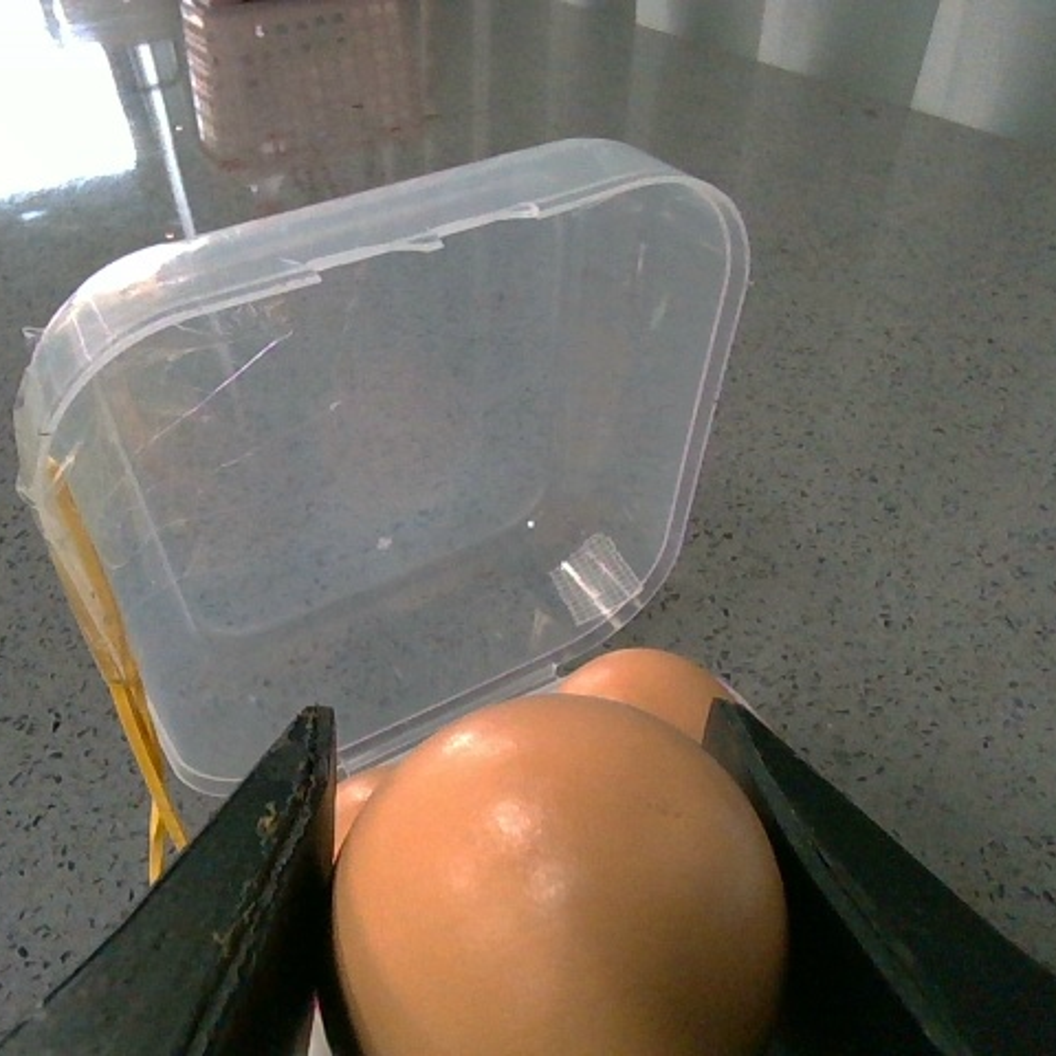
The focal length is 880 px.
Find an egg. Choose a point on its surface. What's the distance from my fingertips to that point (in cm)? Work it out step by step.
Where the fingertips would meet: pixel (499, 736), depth ≈ 10.0 cm
Egg: pixel (557, 881), depth ≈ 6.9 cm
Ahead = object depth − fingertip depth = 6.9 − 10.0 = -3.1 cm
Right of the fingertips ≈ 0.2 cm
Down from the fingertips ≈ 0.5 cm
Total distance = √(ahead² + right² + down²) = √((-3.1)² + 0.2² + 0.5²) = 3.1 cm
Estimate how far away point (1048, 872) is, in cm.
17.8
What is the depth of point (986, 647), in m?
0.221
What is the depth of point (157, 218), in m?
0.491
